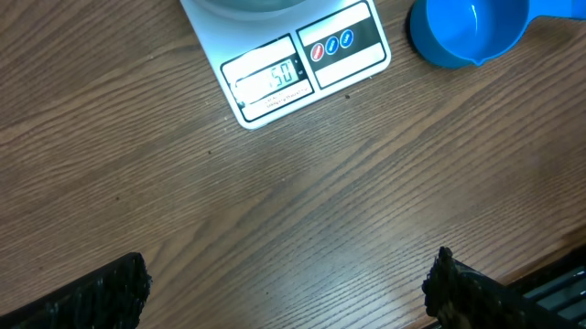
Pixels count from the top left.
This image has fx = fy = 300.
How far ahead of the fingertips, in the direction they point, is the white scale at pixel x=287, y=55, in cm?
About 20.7 cm.
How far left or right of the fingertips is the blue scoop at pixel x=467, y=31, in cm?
Best guess: 16.5 cm right.
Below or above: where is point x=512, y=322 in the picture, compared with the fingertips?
In the picture, point x=512, y=322 is below the fingertips.
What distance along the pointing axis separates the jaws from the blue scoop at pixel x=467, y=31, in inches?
Looks like 9.4 in.
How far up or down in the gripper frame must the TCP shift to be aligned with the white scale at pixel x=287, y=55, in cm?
Move the gripper 4.4 cm up.
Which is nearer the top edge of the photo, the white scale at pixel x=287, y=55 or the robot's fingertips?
The white scale at pixel x=287, y=55 is closer to the top edge than the robot's fingertips.
